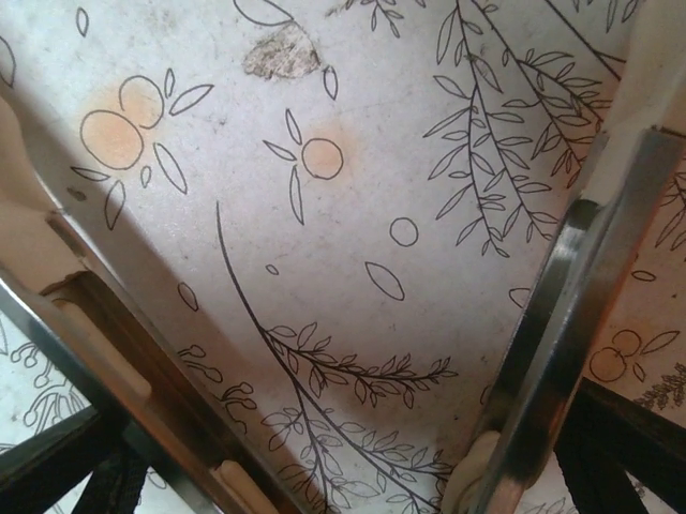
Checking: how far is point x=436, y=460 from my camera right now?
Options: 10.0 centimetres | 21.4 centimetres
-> 10.0 centimetres
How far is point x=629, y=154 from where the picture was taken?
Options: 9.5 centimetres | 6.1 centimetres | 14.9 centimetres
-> 6.1 centimetres
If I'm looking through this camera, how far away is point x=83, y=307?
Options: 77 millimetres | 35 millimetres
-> 77 millimetres
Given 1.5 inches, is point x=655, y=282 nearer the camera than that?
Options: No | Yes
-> No
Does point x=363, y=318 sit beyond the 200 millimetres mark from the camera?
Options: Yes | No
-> No
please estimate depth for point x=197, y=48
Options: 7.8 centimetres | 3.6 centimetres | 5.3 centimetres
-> 7.8 centimetres
